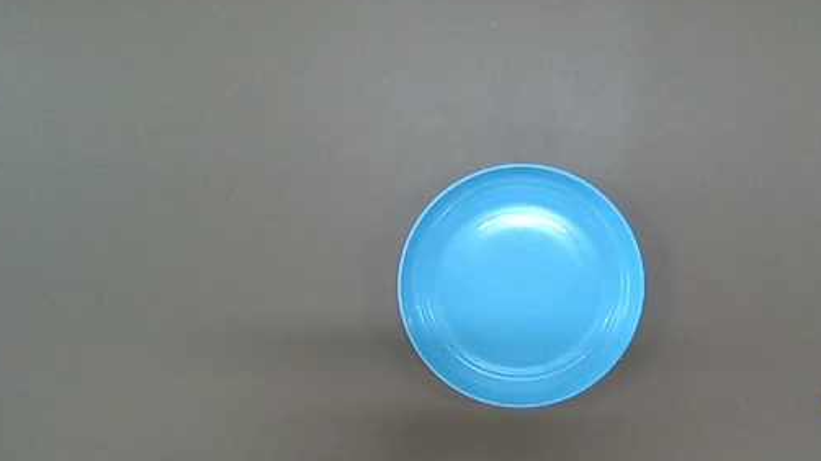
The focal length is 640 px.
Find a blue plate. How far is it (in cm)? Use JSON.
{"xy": [522, 285], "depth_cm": 52.6}
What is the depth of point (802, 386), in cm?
54.8
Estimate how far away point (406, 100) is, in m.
0.51
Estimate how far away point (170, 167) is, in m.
0.51
